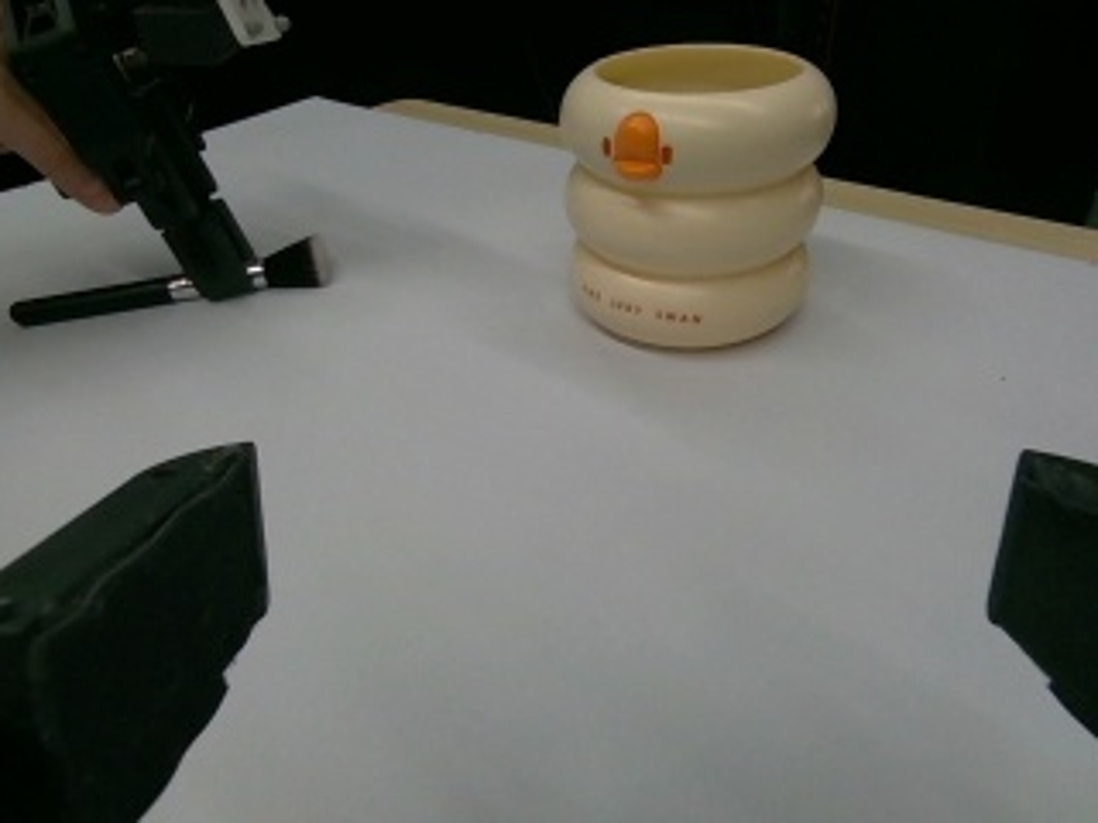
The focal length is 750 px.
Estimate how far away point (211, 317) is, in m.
0.356
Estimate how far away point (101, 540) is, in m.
0.066
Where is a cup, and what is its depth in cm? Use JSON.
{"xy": [694, 121], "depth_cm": 24.6}
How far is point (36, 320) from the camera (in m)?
0.357
